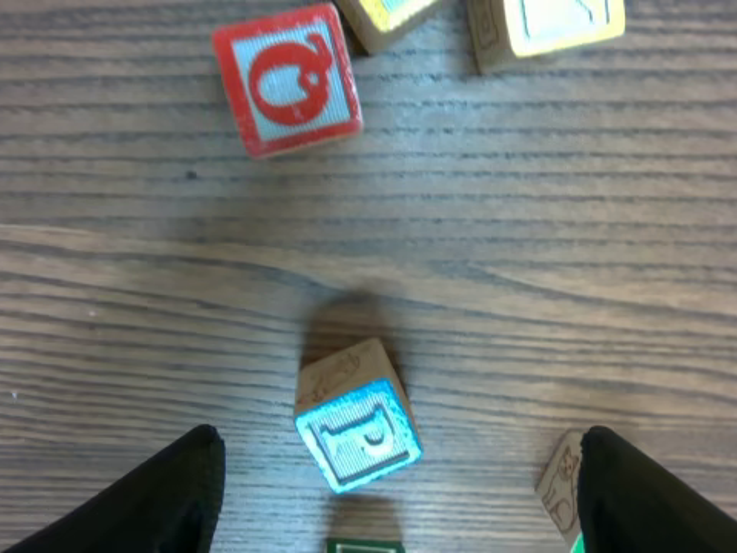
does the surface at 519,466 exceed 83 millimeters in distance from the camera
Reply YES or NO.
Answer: YES
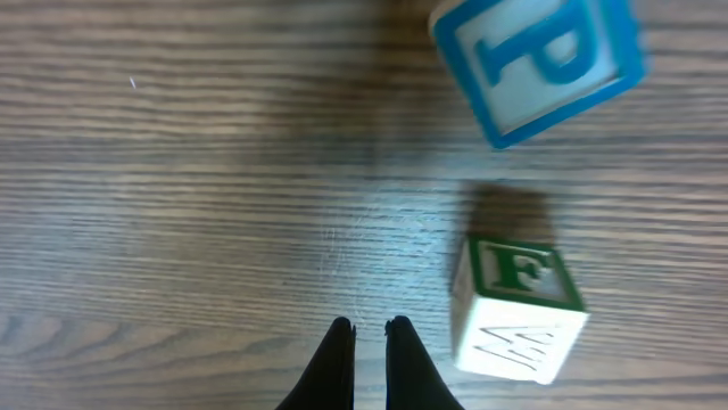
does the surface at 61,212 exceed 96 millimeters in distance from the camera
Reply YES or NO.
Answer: YES
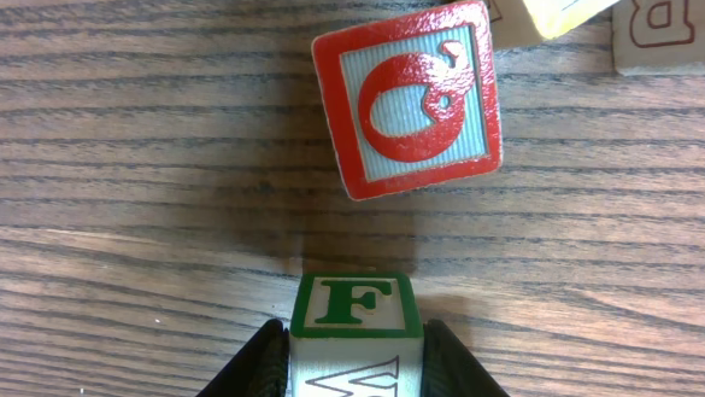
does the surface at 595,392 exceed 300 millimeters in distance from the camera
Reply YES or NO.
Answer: NO
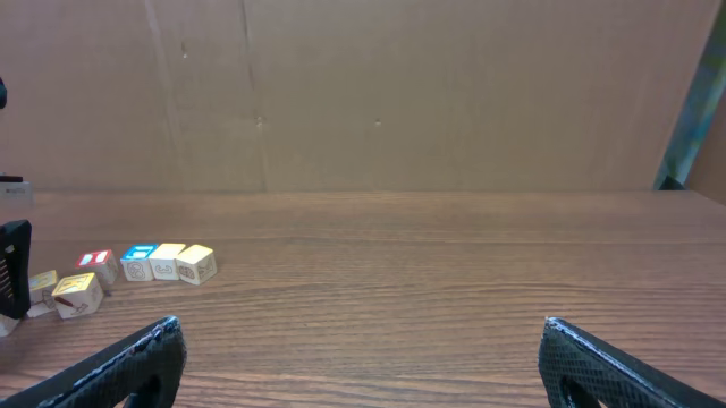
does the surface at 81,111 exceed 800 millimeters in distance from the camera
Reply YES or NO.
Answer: NO
